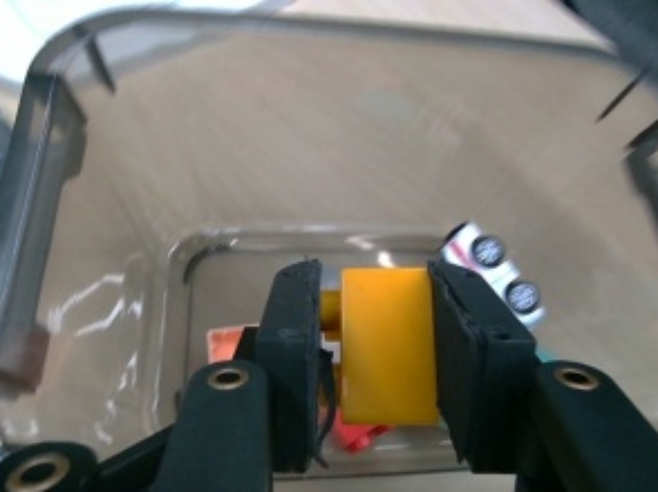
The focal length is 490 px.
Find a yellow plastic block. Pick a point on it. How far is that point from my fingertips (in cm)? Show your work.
Where the fingertips would meet: pixel (371, 296), depth ≈ 11.2 cm
Yellow plastic block: pixel (388, 354), depth ≈ 9.3 cm
Forward = object depth - fingertip depth = 9.3 - 11.2 = -1.9 cm
Right of the fingertips ≈ 0.2 cm
Down from the fingertips ≈ 1.0 cm
Straight-line distance = √(forward² + right² + down²) = √((-1.9)² + 0.2² + 1.0²) = 2.2 cm
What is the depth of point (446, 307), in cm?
8.7
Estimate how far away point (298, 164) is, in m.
0.307
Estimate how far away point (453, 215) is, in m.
0.308
